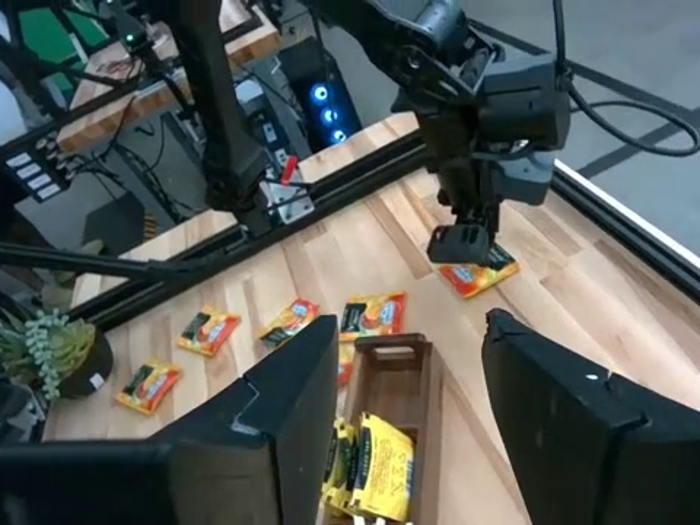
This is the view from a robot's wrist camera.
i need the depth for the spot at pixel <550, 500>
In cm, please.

Roughly 7.6 centimetres.

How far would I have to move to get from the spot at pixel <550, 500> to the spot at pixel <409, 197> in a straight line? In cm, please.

Roughly 62.8 centimetres.

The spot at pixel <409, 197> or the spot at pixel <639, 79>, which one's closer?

The spot at pixel <409, 197>.

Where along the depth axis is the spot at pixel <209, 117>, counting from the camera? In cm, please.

Roughly 57.1 centimetres.

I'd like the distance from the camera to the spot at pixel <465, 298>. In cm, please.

Roughly 52.8 centimetres.

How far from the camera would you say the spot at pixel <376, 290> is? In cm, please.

Roughly 58.7 centimetres.

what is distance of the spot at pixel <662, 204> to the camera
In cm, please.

Roughly 157.1 centimetres.

